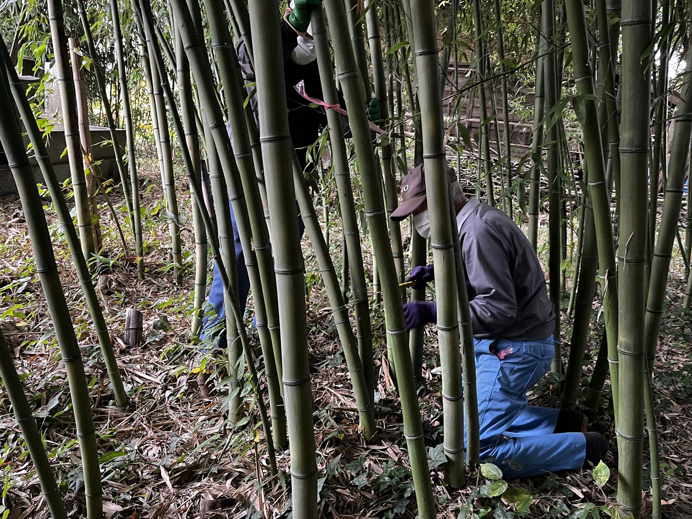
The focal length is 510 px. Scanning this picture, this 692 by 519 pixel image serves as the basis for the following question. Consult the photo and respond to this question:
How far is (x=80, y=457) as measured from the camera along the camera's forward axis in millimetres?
1590

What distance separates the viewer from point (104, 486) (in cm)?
147

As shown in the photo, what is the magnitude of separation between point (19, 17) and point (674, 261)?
4.96 m

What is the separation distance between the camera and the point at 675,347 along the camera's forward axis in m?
2.60

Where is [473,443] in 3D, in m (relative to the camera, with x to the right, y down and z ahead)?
(0.37, 0.53, 1.47)

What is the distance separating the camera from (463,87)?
4.66ft

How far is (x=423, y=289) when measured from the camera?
1863 millimetres

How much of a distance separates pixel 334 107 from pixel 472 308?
814 millimetres

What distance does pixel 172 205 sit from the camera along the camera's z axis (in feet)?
8.90

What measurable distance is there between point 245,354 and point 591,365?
5.44 feet

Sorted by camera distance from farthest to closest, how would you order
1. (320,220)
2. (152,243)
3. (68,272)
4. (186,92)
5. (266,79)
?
(320,220) → (152,243) → (68,272) → (186,92) → (266,79)

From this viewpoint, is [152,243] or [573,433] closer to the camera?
[573,433]

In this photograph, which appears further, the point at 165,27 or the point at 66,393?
the point at 165,27

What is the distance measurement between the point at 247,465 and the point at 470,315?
812 millimetres

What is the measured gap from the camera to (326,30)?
1.14 meters

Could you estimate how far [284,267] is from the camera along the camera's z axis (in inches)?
33.6

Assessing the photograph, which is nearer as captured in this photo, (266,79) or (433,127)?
(266,79)

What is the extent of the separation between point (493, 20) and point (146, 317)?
2.15 m

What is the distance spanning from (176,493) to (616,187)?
1442mm

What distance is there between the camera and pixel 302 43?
1.90m

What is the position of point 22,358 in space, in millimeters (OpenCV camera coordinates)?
(-1326, 406, 2094)

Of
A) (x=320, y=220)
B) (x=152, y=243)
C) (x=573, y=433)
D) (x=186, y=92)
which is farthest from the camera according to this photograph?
(x=320, y=220)

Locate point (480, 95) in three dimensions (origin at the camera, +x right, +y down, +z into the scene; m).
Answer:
(0.58, -0.71, 2.20)
